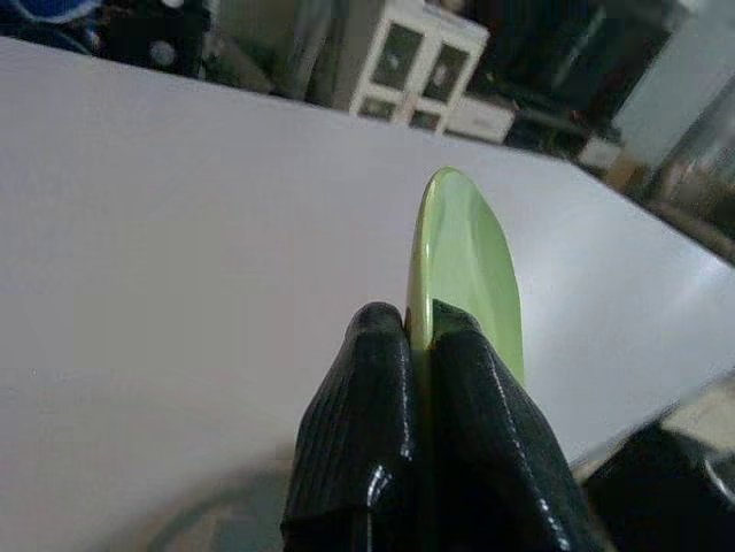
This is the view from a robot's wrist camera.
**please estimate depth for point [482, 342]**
73mm

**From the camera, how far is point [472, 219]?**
208mm

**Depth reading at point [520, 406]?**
66mm

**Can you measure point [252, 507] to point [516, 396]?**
208mm

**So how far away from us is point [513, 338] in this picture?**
246mm

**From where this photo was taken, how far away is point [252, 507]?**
233mm

